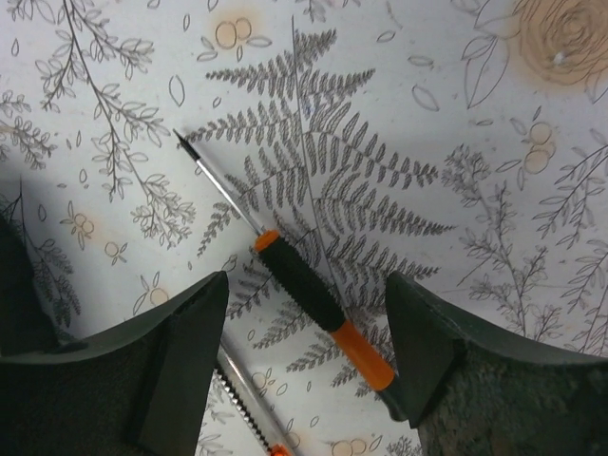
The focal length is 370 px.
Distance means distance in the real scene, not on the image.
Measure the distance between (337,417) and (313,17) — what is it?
0.164 m

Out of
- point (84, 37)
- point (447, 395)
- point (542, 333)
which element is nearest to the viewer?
point (447, 395)

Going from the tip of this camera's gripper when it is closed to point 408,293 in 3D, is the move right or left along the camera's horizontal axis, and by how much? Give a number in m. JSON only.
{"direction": "right", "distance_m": 0.032}

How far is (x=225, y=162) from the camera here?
14.2 centimetres

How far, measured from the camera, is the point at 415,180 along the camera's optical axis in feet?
0.469

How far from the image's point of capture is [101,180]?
0.473 ft

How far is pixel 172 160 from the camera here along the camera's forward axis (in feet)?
0.467

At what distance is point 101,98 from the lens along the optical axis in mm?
138

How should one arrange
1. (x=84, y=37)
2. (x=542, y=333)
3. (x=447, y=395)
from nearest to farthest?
(x=447, y=395) → (x=84, y=37) → (x=542, y=333)

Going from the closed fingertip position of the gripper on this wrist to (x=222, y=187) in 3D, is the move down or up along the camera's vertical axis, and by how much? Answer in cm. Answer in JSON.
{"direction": "up", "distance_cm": 3.6}

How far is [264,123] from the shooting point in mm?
139

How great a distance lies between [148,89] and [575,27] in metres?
0.155

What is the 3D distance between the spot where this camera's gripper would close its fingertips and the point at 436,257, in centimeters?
5.3

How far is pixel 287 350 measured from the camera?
0.522ft

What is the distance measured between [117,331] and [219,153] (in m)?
0.078

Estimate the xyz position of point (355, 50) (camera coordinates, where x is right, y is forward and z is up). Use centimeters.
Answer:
(1.7, 13.3, 6.5)

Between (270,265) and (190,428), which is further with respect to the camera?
(270,265)

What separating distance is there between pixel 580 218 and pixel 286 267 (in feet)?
0.386

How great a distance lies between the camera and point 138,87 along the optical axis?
5.38 inches

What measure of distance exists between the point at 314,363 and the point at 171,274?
71 mm

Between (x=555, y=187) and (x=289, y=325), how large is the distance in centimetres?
11.9

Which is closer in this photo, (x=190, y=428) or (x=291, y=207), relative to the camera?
(x=190, y=428)

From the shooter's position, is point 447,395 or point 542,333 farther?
point 542,333

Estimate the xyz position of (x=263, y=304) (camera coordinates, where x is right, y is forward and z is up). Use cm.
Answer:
(-1.8, 15.5, -3.0)

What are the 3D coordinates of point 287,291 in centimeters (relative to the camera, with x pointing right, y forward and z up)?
(-0.8, 14.4, -2.3)

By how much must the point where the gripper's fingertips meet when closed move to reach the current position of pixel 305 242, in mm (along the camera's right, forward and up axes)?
(0, 0, 14)

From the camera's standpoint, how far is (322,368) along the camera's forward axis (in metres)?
0.161
